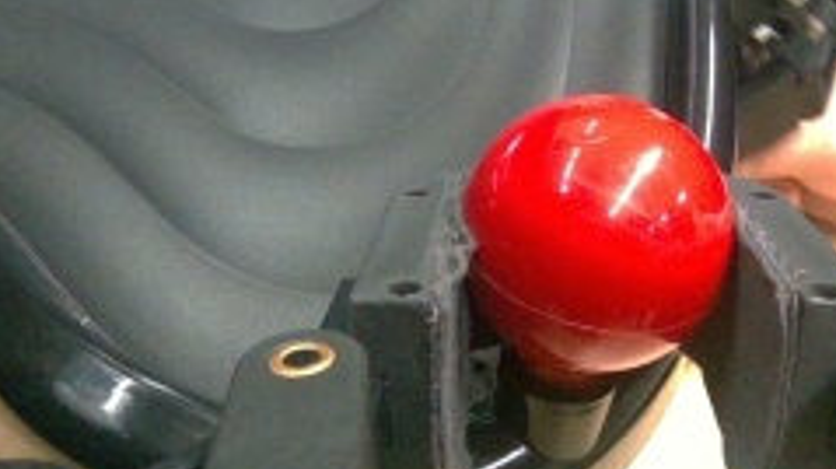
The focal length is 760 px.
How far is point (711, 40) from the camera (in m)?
0.172
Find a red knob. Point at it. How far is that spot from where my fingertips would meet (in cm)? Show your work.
Where the fingertips would meet: at (575, 264), depth ≈ 11.4 cm
Red knob: at (599, 229), depth ≈ 8.2 cm
Forward = object depth - fingertip depth = 8.2 - 11.4 = -3.2 cm
Right of the fingertips ≈ 0.0 cm
Down from the fingertips ≈ -0.6 cm
Straight-line distance = √(forward² + right² + down²) = √((-3.2)² + 0.0² + (-0.6)²) = 3.3 cm
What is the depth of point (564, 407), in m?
0.099
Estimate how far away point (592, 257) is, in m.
0.082
